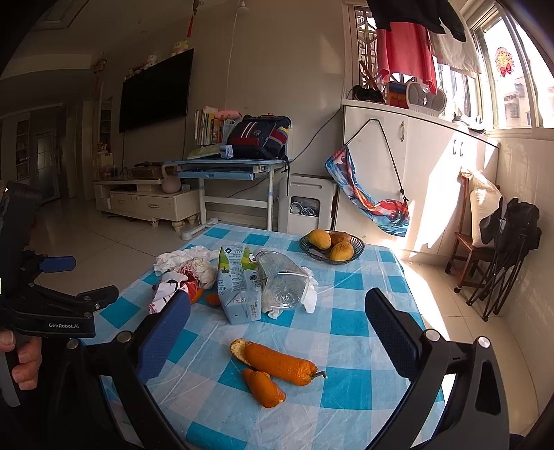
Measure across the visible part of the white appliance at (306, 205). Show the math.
Real size ≈ 35.8 cm
Edge pixels: (278, 202), (332, 208)
Apparent size = √((332 - 278)² + (208 - 202)²) = 54 px
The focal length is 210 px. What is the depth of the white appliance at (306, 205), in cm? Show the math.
Distance = focal length · real size / apparent size = 210 · 35.8 / 54 = 139.2 cm
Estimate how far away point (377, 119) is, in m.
1.035
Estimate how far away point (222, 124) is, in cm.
146.7
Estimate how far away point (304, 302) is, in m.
0.299
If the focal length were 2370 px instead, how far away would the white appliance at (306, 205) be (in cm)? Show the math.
Distance = focal length · real size / apparent size = 2370 · 35.8 / 54 = 1571.2 cm
